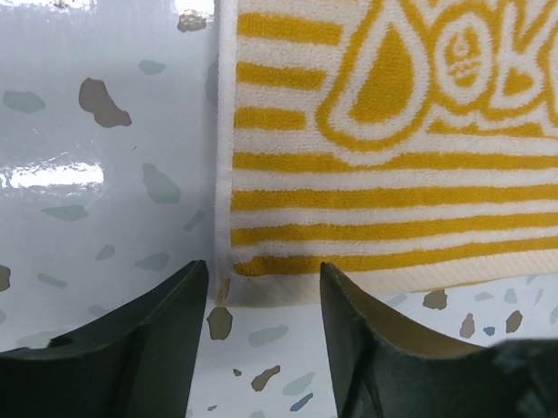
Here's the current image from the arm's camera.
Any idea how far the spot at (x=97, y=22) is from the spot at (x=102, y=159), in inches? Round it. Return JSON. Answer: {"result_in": 2}
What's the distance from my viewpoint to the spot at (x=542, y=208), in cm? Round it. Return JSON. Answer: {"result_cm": 20}
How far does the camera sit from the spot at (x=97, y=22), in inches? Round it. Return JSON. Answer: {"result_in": 5}
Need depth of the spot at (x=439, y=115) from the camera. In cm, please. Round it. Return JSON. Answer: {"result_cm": 16}
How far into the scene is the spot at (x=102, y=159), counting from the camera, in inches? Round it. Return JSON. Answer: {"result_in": 5}
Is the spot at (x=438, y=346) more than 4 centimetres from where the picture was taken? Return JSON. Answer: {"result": true}
